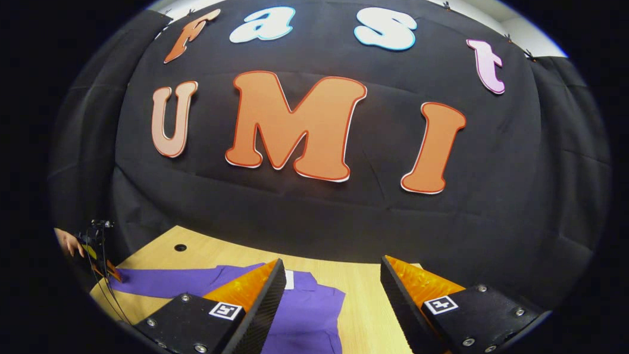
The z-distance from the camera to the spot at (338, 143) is 477mm.
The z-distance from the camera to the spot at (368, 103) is 437mm.
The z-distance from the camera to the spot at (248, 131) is 488mm.
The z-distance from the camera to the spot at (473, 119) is 410mm.
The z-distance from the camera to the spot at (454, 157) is 462mm.
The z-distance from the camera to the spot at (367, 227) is 582mm.
